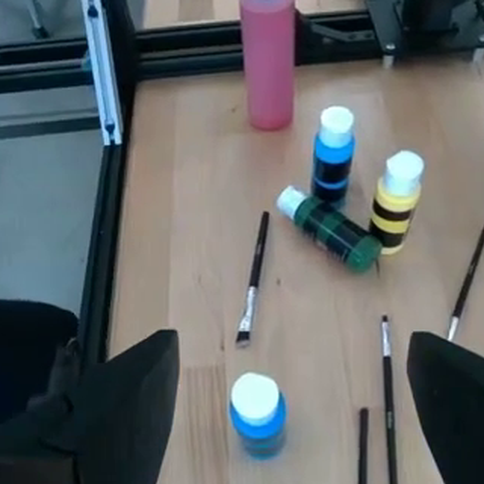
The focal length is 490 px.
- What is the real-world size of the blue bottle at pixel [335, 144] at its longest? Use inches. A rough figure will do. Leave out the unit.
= 3
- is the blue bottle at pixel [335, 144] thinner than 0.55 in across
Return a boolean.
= false
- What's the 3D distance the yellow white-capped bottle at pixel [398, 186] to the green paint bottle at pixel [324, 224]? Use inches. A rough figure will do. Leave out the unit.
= 3
